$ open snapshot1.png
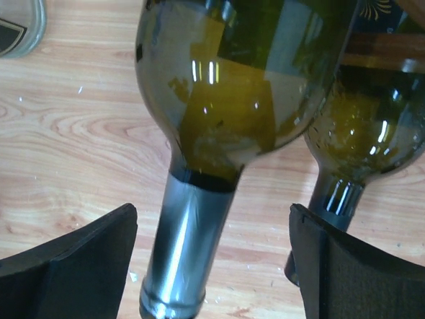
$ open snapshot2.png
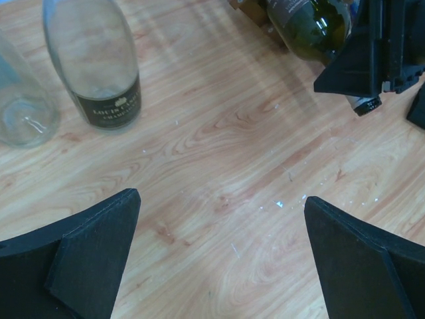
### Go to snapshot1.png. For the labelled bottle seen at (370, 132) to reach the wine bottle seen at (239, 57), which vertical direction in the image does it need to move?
up

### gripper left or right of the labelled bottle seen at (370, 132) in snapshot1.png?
left

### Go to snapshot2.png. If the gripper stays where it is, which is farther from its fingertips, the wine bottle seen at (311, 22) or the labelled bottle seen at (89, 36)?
wine bottle

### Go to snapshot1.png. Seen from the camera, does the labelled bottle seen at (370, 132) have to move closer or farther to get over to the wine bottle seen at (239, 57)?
closer

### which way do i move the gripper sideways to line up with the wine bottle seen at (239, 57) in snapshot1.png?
right

